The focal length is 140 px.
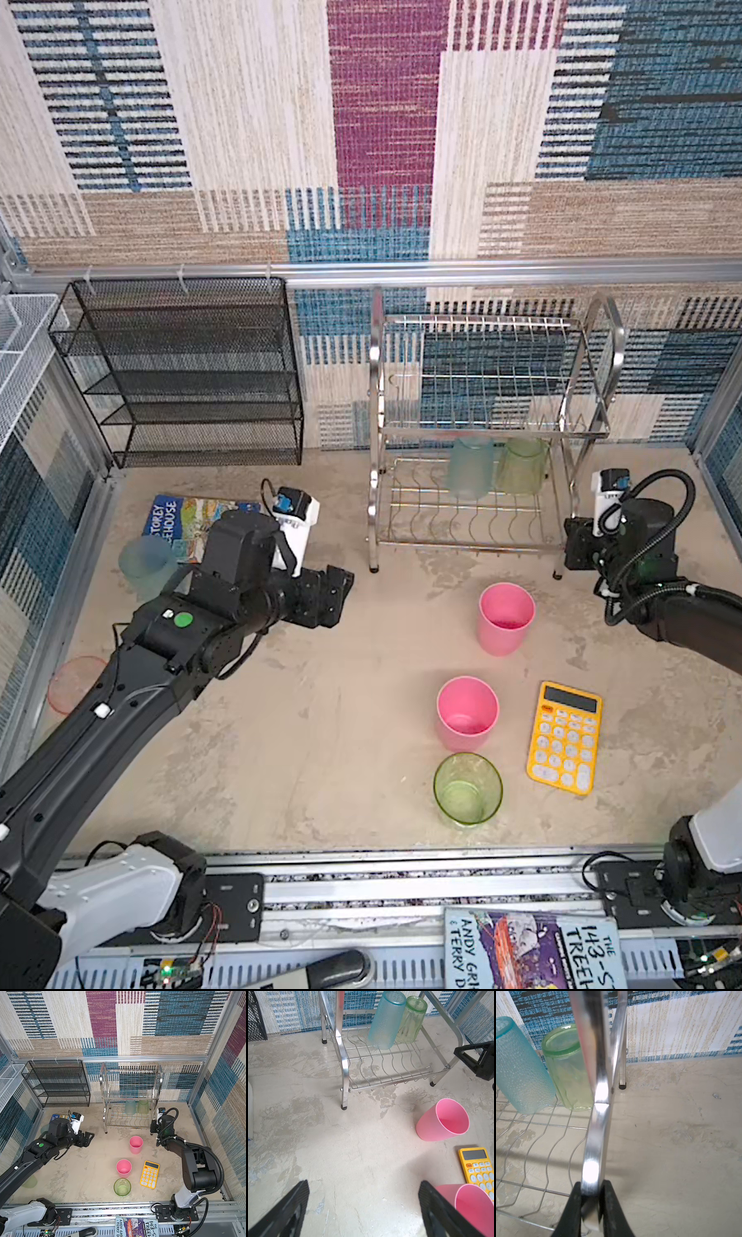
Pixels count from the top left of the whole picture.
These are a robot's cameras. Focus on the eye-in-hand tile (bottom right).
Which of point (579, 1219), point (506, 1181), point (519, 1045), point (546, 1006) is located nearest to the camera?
point (579, 1219)

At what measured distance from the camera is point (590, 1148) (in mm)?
80

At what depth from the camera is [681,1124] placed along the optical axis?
0.852ft

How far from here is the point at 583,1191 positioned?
0.072 metres

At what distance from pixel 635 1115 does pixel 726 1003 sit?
10.22 inches

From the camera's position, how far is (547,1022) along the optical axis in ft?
0.975

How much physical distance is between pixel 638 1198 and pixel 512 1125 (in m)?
0.275

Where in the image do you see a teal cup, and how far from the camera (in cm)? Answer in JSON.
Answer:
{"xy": [512, 1065], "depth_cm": 15.6}

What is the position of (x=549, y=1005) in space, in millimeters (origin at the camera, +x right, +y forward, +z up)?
(-150, 273, 220)

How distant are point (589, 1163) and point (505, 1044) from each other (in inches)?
6.62

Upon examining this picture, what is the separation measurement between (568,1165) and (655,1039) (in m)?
0.319

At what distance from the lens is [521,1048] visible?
157 millimetres

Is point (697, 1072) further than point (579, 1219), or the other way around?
point (697, 1072)

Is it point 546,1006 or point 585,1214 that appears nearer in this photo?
point 585,1214

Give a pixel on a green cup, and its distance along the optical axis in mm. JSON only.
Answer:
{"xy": [567, 1072], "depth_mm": 165}

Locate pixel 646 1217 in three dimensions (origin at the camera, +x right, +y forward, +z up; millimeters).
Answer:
(32, 188, -123)

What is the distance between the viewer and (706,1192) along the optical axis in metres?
0.206

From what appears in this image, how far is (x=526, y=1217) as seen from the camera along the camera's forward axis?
7.06 inches

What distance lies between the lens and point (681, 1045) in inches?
14.12
